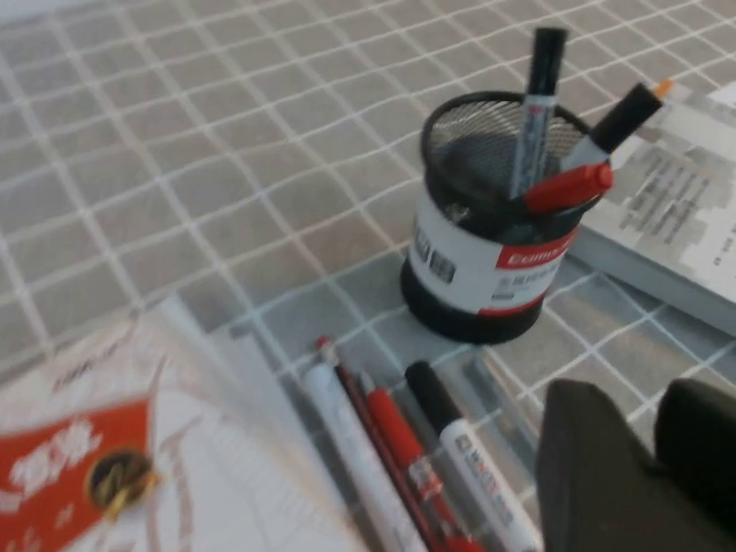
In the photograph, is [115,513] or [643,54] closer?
[115,513]

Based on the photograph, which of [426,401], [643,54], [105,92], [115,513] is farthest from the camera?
[643,54]

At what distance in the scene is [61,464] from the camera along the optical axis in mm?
284

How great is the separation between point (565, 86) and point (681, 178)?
0.136m

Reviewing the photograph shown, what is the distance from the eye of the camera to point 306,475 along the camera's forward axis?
305mm

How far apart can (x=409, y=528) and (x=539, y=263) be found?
128 millimetres

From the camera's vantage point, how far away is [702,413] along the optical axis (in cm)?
10.3

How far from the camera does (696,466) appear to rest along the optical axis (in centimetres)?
6.7

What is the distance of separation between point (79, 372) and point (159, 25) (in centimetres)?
33.6

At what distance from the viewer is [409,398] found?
0.342 meters

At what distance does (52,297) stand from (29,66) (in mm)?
219

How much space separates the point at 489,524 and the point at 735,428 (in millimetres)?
218

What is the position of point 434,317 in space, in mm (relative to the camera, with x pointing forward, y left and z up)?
(363, -38, -17)

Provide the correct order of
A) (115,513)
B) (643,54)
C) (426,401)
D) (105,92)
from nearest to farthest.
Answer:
1. (115,513)
2. (426,401)
3. (105,92)
4. (643,54)

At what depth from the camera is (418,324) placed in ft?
1.230

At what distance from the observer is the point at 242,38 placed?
545mm

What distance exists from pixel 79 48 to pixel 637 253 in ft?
1.359

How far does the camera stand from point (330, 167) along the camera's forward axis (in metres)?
0.453

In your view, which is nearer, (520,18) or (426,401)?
(426,401)

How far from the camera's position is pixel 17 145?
44.7cm

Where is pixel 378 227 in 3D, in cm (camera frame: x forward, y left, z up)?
(42.2, -1.1, 3.5)

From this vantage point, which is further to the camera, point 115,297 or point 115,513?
point 115,297

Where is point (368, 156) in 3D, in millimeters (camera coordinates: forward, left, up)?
(462, -5, 85)
